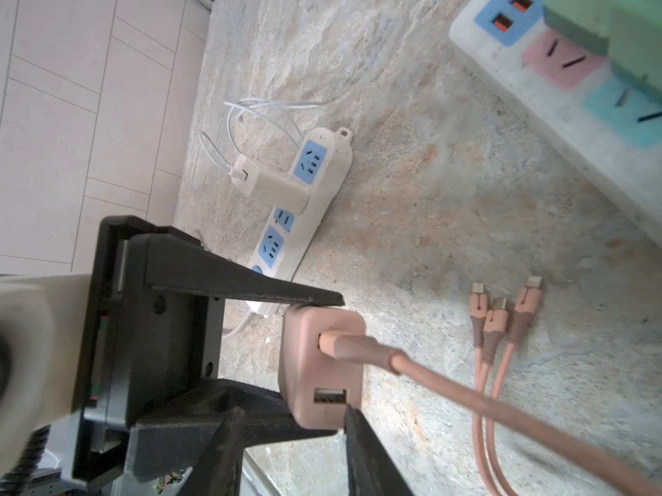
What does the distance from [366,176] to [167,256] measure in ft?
0.668

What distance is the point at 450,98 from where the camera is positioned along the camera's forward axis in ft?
0.751

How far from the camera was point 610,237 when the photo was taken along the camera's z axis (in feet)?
0.530

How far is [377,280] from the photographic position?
240 mm

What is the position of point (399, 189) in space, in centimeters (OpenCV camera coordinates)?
(5.4, -4.3, 24.3)

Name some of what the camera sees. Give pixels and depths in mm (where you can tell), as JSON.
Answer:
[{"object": "short power strip", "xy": [289, 257], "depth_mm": 286}, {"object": "long power strip", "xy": [555, 107], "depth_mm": 160}, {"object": "green charger", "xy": [641, 43]}]

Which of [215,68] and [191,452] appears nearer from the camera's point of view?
[191,452]

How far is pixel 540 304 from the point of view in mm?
173

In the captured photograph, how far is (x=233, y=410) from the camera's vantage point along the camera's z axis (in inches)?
3.34

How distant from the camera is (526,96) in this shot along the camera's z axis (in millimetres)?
169

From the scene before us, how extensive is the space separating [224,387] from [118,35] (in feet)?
2.460

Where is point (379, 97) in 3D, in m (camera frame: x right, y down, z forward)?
(0.042, -0.128, 0.273)

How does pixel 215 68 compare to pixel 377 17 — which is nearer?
pixel 377 17

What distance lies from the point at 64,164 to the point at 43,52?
0.609 ft

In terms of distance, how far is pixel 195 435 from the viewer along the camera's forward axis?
90 millimetres

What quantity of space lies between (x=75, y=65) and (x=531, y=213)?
77.0cm

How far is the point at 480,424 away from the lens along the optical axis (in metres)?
0.177
